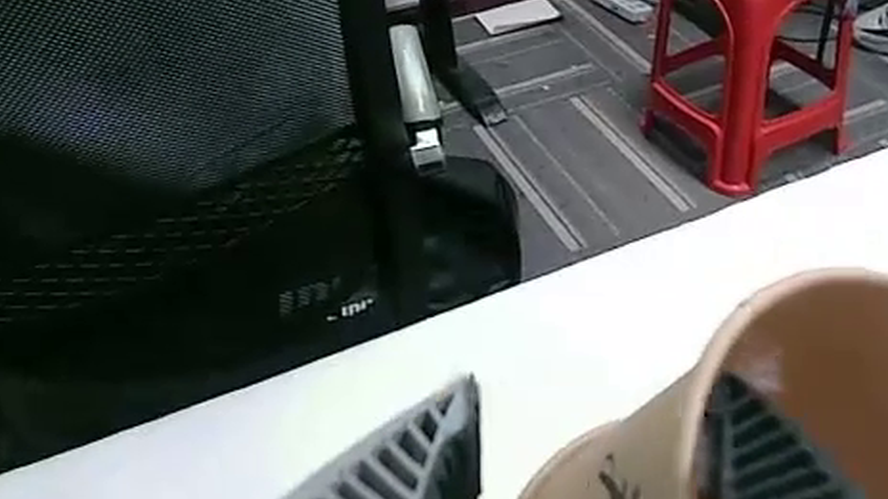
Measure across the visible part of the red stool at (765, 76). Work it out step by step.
Physical span ≈ 41.8 cm
Endpoints: (653, 60), (846, 88)
Span in the image = √((846 - 653)² + (88 - 60)²) = 195 px
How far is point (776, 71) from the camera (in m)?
2.100
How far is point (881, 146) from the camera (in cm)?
193.0
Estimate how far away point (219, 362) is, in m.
0.847
